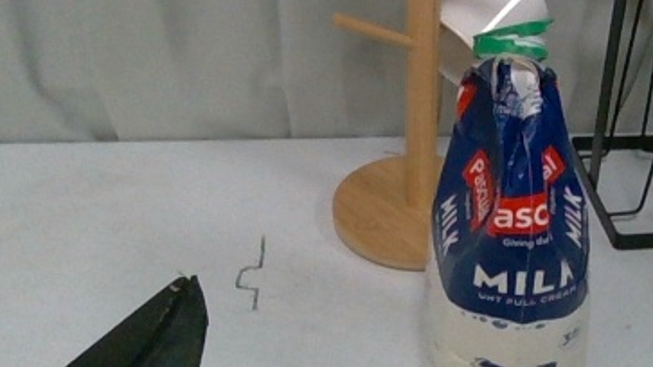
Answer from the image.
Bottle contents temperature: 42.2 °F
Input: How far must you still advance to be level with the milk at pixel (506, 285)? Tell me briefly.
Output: 134 mm forward.
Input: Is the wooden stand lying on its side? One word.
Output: No
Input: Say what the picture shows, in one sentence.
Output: A bottle with a blue label and green cap stands on a white surface beside a wooden stand with a white item hanging on it, with a black wire rack at the right and a dark gripper tip at the lower left.
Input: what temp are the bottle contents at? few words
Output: 42.2 °F
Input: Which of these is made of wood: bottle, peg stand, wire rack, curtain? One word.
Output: Stand
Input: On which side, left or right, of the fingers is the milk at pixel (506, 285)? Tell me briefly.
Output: It's right for the milk at pixel (506, 285).
